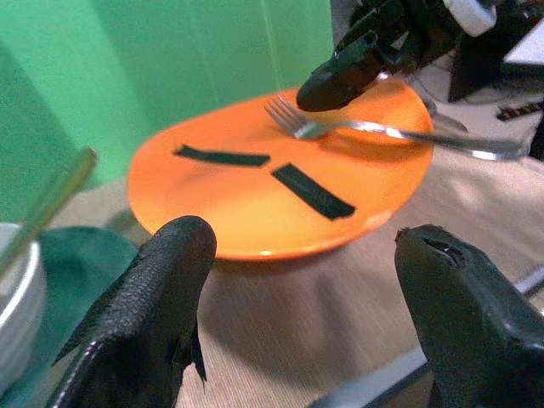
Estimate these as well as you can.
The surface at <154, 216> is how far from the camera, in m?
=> 0.211
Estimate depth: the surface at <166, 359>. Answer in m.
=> 0.068
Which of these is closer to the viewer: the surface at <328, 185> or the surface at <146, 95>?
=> surface at <328, 185>
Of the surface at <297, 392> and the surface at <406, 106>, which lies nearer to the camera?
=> surface at <297, 392>
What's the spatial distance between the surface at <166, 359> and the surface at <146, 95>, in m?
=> 0.346
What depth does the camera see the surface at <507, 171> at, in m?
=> 0.279
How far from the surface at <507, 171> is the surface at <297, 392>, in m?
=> 0.237
